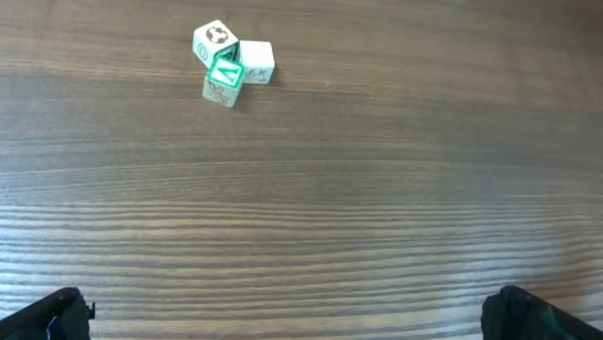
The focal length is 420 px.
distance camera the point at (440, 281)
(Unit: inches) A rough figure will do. Around 15 in
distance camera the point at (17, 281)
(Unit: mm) Around 283 mm
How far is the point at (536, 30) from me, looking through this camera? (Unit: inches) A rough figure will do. Around 23 in
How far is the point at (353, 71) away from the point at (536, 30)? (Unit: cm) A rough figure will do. Around 32 cm
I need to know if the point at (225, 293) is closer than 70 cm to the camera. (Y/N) Y
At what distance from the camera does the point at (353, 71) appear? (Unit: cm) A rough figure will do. Around 45 cm
